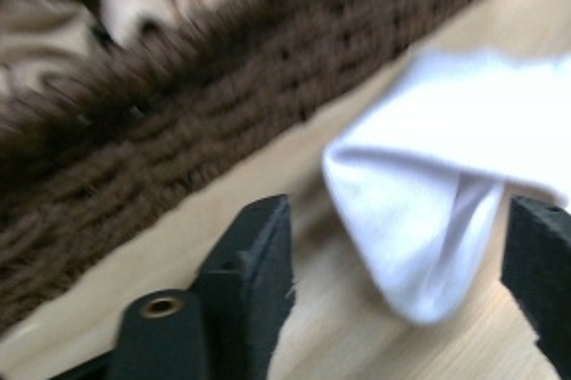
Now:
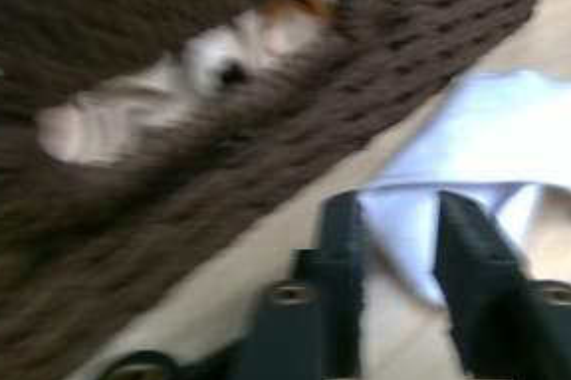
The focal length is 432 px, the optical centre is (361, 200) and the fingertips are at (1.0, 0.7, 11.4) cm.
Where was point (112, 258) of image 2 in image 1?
out of view
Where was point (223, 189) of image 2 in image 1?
[133, 164]
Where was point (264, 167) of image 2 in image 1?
[184, 140]
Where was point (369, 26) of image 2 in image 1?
out of view
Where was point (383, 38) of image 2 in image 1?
out of view
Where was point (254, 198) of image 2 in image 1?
[175, 175]
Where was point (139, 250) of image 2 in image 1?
[29, 233]
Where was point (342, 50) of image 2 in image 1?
[261, 9]
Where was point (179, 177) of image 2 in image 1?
[69, 150]
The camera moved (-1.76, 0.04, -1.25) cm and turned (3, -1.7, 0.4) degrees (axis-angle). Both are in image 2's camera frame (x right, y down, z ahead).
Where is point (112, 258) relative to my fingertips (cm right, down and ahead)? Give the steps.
In image 1: out of view, so can't triangulate
Depth by eye ≈ 11.9 cm
Right of the camera = (x - centre x) × depth / focal length = (112 - 361) × 11.9 / 432 = -6.9 cm
Down from the camera = (y - centre y) × depth / focal length = (258 - 200) × 11.9 / 432 = 1.6 cm
From the fingertips = (right, down, depth) - fingertips = (-6.9, 1.6, 11.9) - (1.0, 0.7, 11.4) = (-7.9, 0.9, 0.5) cm
Would closing now pinch that exact spot? no
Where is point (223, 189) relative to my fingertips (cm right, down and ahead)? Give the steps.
In image 1: (133, 164)
Lens distortion: small
With the camera's turn undone = (133, 164) rotated by (-3, 1.7, -0.4) degrees = (150, 189)
Parallax in x = 150 - 223 = -73 px
Pixels from centre = 150 - 361 = -211 px
Depth = (focal length × move right - pixels from centre × move ahead) / parallax = (432 × (-1.76) - (-211) × (-1.25)) / (-73) = (-760.32 - 263.75) / (-73) = -1024.07 / (-73) = 14.0 cm
Right of the camera = (x - centre x) × depth / focal length = (223 - 361) × 14.0 / 432 = -4.5 cm
Down from the camera = (y - centre y) × depth / focal length = (189 - 200) × 14.0 / 432 = -0.4 cm
From the fingertips = (right, down, depth) - fingertips = (-4.5, -0.4, 14.0) - (1.0, 0.7, 11.4) = (-5.5, -1.1, 2.6) cm
Would closing now pinch that exact spot? no
